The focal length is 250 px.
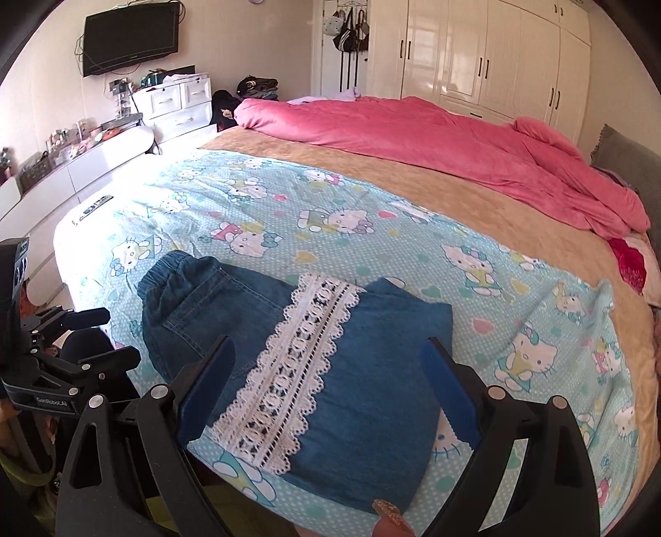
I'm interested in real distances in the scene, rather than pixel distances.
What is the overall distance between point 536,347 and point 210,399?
1.219 feet

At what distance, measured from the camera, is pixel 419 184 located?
577mm

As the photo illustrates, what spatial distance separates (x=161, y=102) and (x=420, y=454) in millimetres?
1874

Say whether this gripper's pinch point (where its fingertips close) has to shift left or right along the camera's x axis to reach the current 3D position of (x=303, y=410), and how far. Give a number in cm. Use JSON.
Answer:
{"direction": "left", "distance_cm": 2.1}

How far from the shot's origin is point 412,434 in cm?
17.0

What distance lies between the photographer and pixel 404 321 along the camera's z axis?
0.253 m

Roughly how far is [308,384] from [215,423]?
0.089 meters

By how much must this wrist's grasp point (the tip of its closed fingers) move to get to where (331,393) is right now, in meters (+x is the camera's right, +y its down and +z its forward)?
(0.002, 0.066, 0.068)

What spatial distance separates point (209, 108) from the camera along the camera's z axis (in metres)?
1.417

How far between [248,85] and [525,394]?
8.870 feet

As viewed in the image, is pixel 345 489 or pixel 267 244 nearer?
pixel 345 489

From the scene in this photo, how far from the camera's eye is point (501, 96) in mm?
1560

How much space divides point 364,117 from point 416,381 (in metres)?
0.820

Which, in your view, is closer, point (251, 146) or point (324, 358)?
point (324, 358)

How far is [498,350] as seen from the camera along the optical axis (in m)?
0.251

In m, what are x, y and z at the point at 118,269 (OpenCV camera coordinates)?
(-0.352, -0.004, 0.320)

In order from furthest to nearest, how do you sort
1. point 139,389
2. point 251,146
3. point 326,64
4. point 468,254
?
point 326,64 > point 251,146 > point 468,254 > point 139,389

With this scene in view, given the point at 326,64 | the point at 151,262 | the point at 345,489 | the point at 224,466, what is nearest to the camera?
the point at 345,489

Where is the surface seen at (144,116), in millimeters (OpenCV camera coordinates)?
(-1143, -968, 1040)

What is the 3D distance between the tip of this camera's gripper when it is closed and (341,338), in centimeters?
11.0

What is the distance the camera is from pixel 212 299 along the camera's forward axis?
0.262m

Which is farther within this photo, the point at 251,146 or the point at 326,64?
the point at 326,64

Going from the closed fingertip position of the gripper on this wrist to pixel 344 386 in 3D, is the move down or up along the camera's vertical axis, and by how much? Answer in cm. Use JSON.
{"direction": "down", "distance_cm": 6.2}

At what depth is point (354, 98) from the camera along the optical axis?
1.168 m

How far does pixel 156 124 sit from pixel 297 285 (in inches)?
63.75

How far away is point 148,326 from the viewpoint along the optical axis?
20.9 centimetres

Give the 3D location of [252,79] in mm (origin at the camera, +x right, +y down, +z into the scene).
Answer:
(-733, -1869, 1851)
